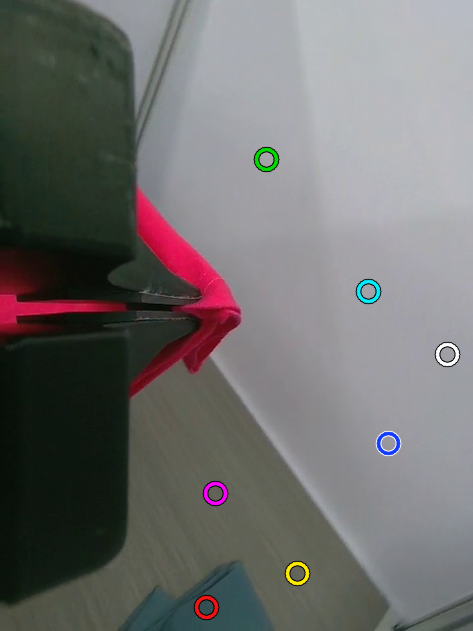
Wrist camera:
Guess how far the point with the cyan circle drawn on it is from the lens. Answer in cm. 63.3 cm
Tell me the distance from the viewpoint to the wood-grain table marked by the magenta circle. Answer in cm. 61.6 cm
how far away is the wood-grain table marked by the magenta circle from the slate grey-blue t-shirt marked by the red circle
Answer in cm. 16.7 cm
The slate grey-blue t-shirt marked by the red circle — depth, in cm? 46.5 cm
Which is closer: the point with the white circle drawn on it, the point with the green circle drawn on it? the point with the white circle drawn on it
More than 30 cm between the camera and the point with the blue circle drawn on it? yes
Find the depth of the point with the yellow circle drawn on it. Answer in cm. 57.8 cm
